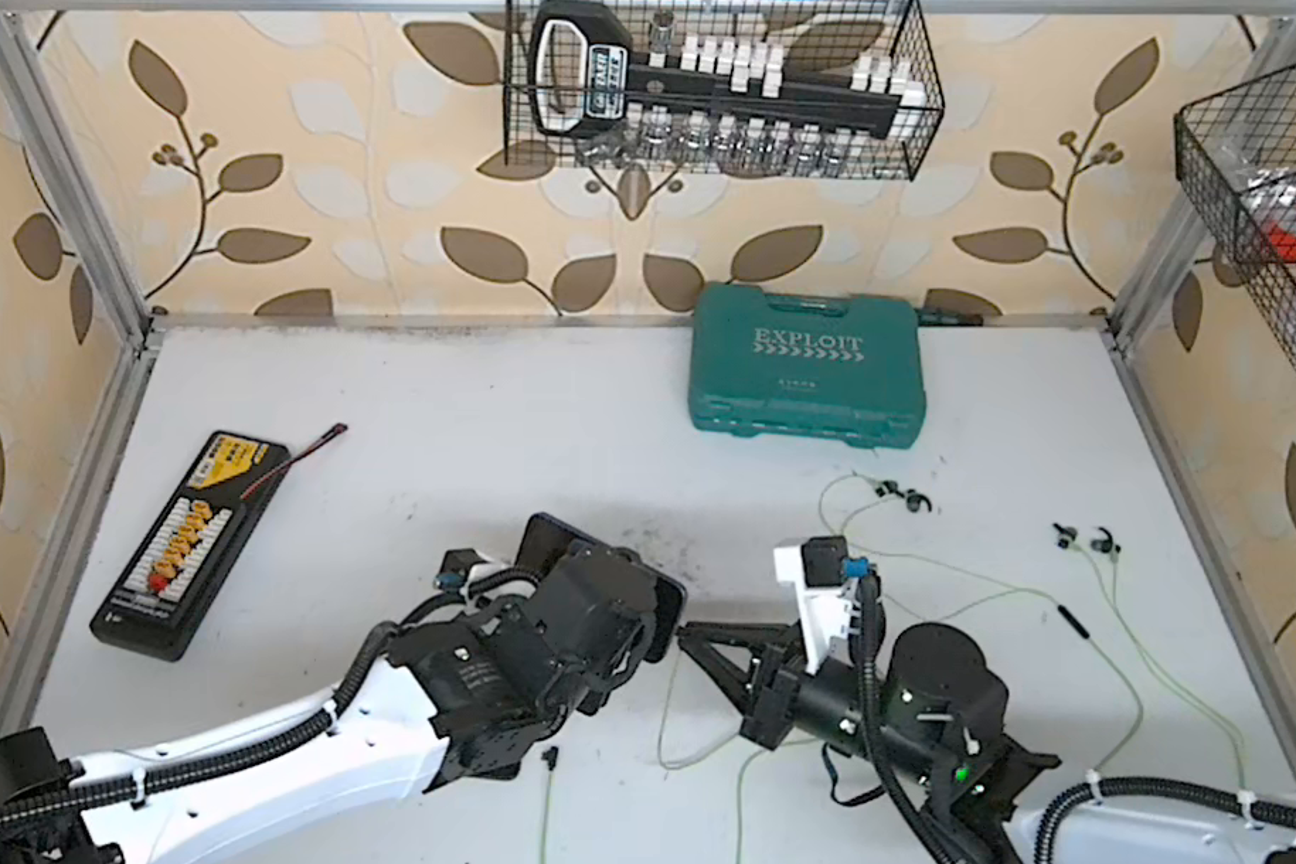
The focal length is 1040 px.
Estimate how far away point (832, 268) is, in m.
1.203
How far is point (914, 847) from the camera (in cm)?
65.4
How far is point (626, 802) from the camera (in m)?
0.880
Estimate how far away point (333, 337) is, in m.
1.233
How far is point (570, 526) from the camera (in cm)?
83.9
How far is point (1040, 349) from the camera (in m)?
1.210
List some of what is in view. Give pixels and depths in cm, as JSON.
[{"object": "black socket holder rail", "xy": [691, 95], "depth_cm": 84.8}, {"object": "black yellow battery pack", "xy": [165, 595], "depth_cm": 95.7}, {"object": "green plastic tool case", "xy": [853, 371], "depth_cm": 112.7}]
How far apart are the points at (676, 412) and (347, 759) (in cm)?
69.9
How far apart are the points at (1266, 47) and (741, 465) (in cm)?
63.4
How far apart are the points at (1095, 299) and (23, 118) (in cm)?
119.8
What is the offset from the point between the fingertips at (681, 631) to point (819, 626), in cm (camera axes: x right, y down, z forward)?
8.9, -1.7, -6.9
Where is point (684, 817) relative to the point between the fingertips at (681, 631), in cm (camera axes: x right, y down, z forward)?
1.0, 17.1, 7.2
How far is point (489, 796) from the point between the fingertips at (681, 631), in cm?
23.3
